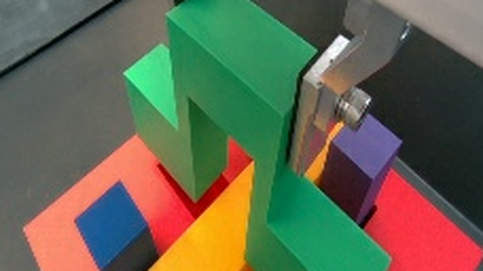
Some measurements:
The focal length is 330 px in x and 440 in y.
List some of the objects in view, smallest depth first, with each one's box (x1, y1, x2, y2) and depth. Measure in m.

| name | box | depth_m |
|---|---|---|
| purple block | [320, 114, 402, 224] | 0.189 |
| yellow block | [305, 123, 343, 184] | 0.219 |

